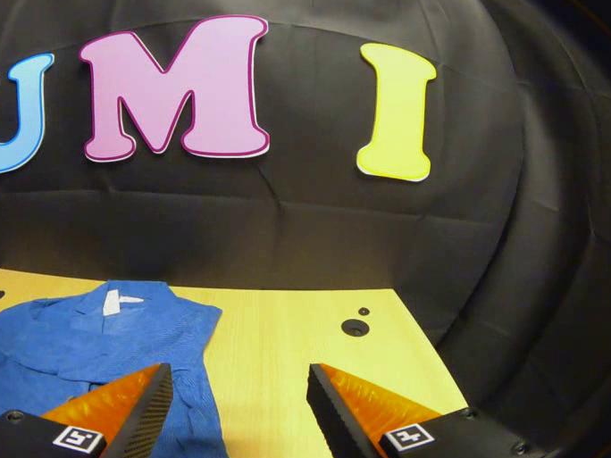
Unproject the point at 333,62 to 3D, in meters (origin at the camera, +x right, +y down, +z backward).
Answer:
(0.072, -0.331, -0.427)

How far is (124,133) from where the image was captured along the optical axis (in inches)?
16.18

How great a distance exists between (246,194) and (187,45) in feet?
1.092

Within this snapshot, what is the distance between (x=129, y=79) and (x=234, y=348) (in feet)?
1.849

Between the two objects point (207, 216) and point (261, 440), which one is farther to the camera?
point (207, 216)

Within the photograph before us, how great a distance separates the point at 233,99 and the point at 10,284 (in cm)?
76.9

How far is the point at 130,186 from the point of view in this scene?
0.462 metres

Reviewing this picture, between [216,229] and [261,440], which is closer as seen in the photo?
[261,440]

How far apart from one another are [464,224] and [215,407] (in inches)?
25.99

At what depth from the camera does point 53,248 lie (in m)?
0.485

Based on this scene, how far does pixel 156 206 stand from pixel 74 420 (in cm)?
50.2

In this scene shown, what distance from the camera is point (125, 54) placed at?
13.36 inches

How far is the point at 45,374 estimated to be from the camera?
0.766 feet

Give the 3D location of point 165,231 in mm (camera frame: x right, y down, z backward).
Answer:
(-277, 3, -521)

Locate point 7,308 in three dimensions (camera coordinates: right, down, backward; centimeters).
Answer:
(-63.1, 18.9, -33.6)

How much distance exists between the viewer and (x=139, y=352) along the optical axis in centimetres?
35.6

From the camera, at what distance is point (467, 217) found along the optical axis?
0.612 m

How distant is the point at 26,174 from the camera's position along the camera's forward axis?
1.273ft

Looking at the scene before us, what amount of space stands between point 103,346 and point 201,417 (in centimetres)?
22.5

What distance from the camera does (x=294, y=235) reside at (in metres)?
0.568

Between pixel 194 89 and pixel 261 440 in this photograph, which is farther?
pixel 194 89
